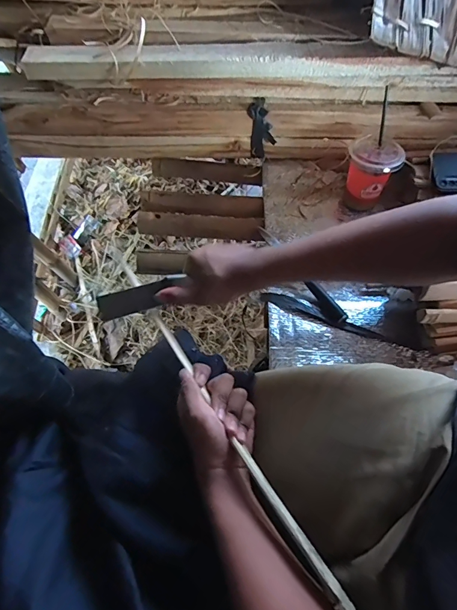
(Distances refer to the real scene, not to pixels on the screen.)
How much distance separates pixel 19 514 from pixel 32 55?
0.63 meters

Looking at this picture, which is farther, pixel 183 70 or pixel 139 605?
pixel 183 70

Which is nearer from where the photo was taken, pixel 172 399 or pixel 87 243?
pixel 172 399

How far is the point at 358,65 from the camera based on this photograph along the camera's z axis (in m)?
0.59

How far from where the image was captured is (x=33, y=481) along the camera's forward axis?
17.45 inches

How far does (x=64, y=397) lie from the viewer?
0.49m

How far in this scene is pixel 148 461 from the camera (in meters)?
0.43

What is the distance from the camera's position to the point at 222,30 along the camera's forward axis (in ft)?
2.02

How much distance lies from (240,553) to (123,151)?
2.136 ft

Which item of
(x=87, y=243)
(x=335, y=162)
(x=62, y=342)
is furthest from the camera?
(x=87, y=243)

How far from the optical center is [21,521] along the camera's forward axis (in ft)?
1.32

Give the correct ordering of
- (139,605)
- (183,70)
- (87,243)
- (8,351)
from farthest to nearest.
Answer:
(87,243) → (183,70) → (8,351) → (139,605)

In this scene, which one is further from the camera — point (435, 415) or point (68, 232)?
point (68, 232)

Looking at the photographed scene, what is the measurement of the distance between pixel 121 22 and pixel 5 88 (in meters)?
0.24

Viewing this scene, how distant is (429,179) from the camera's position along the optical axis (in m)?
0.63

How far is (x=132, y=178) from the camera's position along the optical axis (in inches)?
50.89

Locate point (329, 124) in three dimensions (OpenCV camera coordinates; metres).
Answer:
(0.178, -0.316, 0.669)

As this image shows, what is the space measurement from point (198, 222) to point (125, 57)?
27.2 centimetres

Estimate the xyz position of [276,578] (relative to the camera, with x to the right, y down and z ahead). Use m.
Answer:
(0.042, 0.240, 0.336)

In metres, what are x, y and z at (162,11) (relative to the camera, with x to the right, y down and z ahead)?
(-0.112, -0.496, 0.644)

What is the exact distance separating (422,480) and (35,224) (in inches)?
58.96

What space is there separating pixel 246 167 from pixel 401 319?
1.289ft

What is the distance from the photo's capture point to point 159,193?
70.7 cm
